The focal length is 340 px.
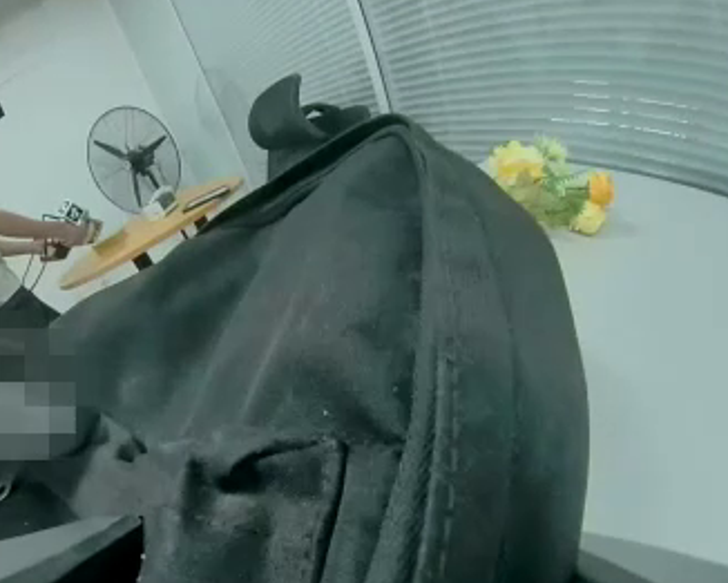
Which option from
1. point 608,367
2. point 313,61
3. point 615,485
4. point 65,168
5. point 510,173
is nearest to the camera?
point 615,485

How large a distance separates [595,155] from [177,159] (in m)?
2.35

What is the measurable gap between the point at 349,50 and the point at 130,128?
1909 mm

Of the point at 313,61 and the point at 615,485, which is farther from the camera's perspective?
the point at 313,61

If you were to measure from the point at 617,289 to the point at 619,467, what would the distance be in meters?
0.18

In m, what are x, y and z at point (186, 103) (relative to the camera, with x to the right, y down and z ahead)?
(-0.995, -1.145, 1.764)

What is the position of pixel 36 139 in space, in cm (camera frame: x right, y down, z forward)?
(-224.1, -122.0, 173.4)

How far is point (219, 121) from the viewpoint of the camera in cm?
158.6

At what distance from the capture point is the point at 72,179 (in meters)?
1.94

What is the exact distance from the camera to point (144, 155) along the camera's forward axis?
1.99m

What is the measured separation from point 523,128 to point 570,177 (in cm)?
33.4

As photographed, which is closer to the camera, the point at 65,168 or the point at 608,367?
the point at 608,367

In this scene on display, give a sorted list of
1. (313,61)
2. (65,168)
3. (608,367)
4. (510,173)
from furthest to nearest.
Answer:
(65,168) → (313,61) → (510,173) → (608,367)

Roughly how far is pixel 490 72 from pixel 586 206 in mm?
422

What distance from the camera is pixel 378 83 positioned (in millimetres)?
807

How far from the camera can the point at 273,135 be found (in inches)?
34.41

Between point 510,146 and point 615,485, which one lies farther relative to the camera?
point 510,146

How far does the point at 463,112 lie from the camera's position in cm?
70.6

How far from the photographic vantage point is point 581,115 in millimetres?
526

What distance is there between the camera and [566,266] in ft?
1.07

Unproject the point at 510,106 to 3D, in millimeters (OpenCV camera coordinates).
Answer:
(283, -362, 620)

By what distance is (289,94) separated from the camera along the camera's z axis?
733 mm

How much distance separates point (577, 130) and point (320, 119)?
1.808 feet
